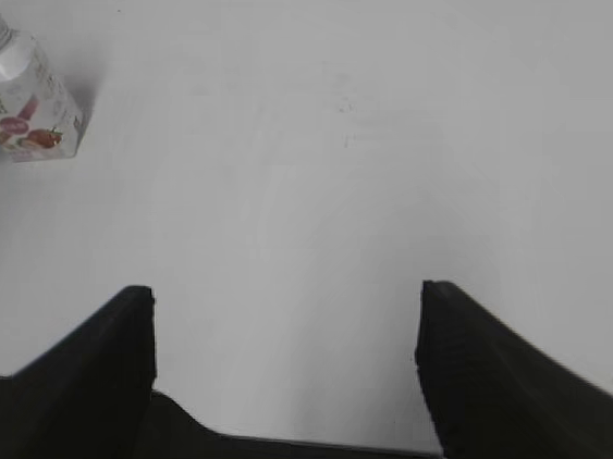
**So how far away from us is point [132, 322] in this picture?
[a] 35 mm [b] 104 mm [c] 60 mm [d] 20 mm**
b

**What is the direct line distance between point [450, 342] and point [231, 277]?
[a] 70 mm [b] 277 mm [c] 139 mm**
b

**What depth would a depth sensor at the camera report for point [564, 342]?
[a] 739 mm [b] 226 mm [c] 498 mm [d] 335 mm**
d

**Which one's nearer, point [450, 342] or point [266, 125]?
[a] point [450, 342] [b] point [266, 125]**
a

